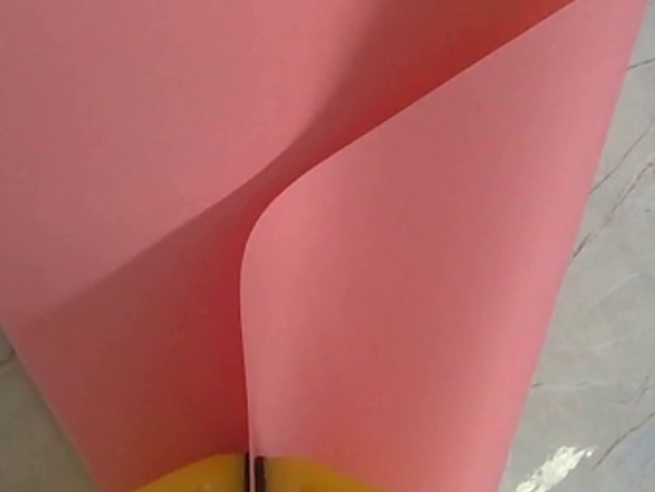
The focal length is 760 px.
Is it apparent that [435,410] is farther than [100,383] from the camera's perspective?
Yes

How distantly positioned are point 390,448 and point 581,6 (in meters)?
0.068

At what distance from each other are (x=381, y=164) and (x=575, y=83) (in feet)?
0.113

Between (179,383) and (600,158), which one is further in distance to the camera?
(600,158)

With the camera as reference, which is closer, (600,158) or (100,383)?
(100,383)

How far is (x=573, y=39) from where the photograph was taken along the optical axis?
11.0cm

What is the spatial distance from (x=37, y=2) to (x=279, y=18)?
0.028 m

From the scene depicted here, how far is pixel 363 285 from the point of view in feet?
0.323

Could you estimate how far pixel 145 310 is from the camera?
85 millimetres

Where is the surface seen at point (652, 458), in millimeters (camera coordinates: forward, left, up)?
(136, -55, -36)

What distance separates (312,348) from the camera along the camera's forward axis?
9.6cm

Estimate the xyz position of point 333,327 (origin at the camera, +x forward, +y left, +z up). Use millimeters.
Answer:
(97, -1, -10)

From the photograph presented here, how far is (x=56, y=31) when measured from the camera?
0.076 meters

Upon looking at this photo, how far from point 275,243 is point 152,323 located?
1.8cm

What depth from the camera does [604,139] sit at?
0.118 metres

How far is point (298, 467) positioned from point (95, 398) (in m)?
0.024

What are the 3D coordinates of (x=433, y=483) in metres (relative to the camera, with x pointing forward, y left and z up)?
(0.110, -0.015, -0.033)

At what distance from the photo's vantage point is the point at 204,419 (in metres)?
0.091

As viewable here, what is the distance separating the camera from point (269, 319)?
0.093 metres

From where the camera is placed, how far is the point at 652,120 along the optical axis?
0.403 ft

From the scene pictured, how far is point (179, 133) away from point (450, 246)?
0.040 meters
